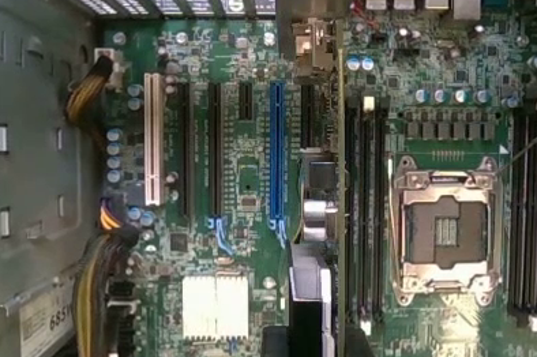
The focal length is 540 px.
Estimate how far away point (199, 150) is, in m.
0.36
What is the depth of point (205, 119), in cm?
35.8
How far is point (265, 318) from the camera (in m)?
0.37
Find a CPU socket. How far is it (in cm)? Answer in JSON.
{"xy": [443, 210], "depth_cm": 36.2}
